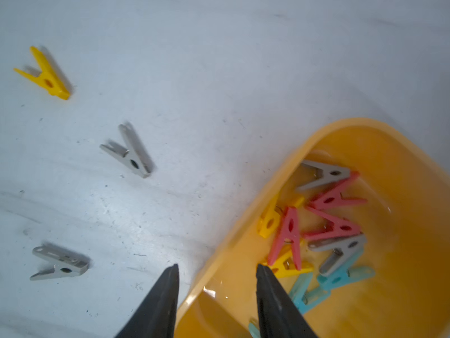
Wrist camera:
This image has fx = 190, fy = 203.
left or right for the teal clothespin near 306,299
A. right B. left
A.
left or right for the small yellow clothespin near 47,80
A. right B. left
B.
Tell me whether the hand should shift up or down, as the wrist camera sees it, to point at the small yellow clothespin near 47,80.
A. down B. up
B.
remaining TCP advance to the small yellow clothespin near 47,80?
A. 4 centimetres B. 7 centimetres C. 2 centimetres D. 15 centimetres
D.
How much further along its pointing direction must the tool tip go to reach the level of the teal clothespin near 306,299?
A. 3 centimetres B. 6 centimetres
B.
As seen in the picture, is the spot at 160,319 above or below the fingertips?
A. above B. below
B.
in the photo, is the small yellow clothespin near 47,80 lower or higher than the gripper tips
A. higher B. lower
A.
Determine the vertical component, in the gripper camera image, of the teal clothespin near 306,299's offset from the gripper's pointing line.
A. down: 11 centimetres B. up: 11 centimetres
A.
